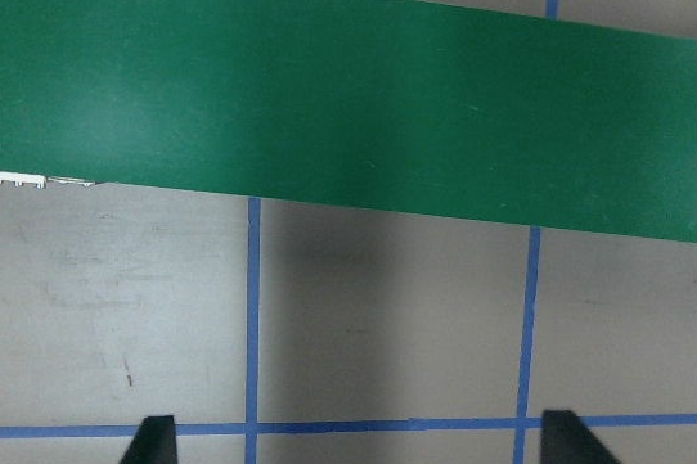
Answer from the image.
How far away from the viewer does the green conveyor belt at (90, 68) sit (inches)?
It's about 15.9 in away.

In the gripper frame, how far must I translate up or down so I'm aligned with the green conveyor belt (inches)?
Just 5.1 in up.

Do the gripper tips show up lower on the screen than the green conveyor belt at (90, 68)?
Yes.

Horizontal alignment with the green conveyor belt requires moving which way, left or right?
Left.

